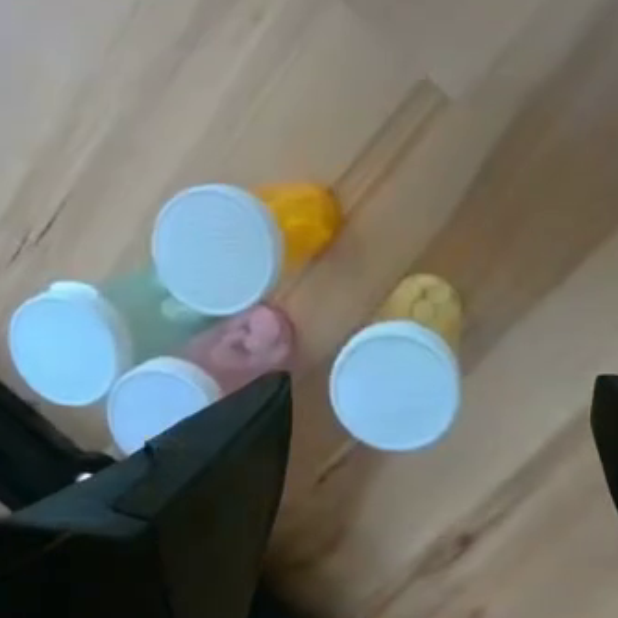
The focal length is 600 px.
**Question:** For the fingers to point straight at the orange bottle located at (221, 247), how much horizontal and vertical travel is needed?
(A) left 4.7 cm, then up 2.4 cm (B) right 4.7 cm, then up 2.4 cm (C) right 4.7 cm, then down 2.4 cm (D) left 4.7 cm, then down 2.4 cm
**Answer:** A

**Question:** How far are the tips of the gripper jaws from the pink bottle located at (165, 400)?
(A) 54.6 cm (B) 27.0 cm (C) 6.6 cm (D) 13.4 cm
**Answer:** C

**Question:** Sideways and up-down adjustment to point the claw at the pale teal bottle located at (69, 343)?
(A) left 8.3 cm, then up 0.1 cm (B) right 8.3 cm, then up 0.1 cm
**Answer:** A

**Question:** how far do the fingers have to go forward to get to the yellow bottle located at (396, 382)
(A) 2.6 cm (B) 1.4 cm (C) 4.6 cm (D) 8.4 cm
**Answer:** B

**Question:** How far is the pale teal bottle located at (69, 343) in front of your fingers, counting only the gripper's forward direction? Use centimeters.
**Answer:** 2.4 cm

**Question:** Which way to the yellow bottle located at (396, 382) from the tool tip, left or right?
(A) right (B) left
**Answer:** B

